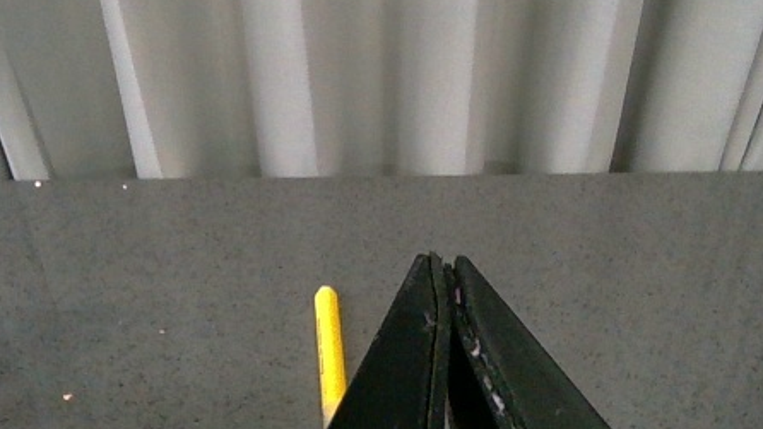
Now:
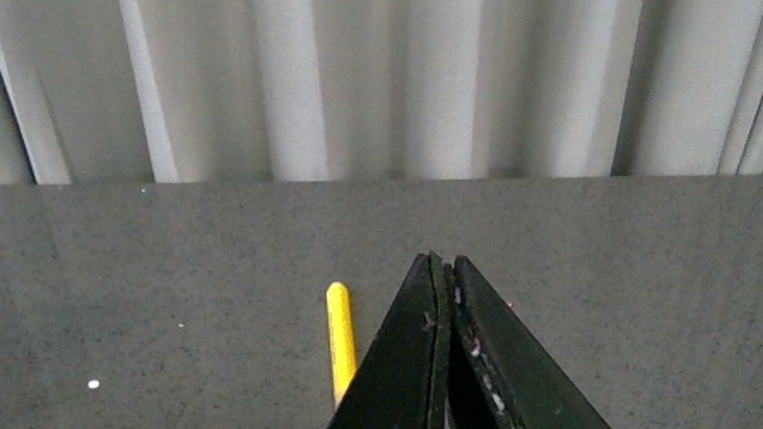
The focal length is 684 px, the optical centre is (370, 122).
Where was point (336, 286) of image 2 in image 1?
[324, 289]
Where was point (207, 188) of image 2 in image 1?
[192, 185]
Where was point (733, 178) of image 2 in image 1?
[735, 175]
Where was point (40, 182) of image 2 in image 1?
[16, 177]
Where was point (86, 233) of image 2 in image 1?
[64, 232]
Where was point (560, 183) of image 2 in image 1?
[558, 180]
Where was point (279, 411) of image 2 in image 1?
[264, 424]
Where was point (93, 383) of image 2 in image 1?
[67, 395]
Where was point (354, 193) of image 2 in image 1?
[345, 191]
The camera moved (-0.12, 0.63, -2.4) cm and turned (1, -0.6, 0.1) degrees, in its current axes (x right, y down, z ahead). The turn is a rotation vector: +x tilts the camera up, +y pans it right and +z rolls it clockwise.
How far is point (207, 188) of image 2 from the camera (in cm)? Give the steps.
Match in image 1: (192, 185)
Lens distortion: small
Corrected for the turn = (192, 185) rotated by (-1, 0.6, -0.1) degrees = (199, 197)
Disparity in y = 197 − 188 = 9 px, too small to triangulate
Depth ≈ 64.5 cm
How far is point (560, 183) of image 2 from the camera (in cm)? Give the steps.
Match in image 1: (558, 180)
Lens distortion: small
Corrected for the turn = (558, 180) rotated by (-1, 0.6, -0.1) degrees = (566, 192)
Disparity in y = 192 − 183 = 9 px, too small to triangulate
Depth ≈ 64.1 cm
